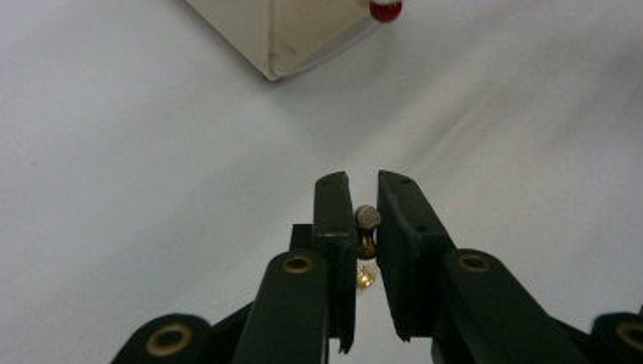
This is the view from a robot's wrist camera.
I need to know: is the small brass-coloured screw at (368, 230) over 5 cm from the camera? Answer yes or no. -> Yes.
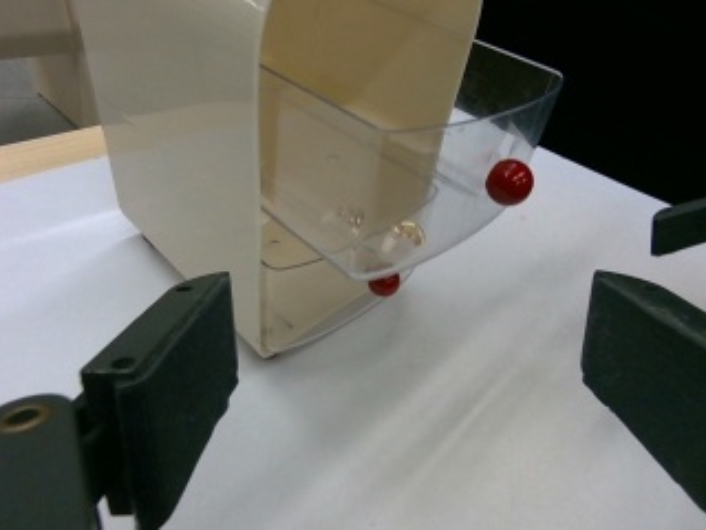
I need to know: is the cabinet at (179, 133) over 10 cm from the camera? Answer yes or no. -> Yes.
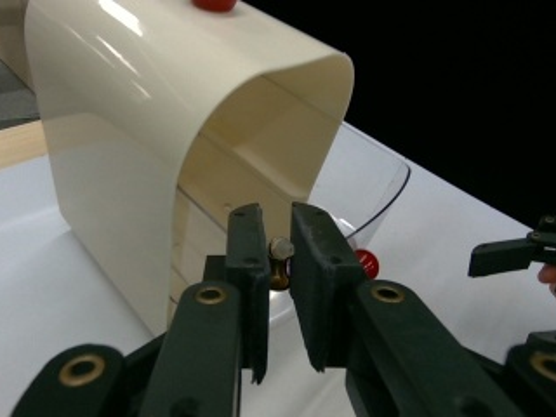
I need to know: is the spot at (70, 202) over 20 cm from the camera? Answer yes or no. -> Yes.
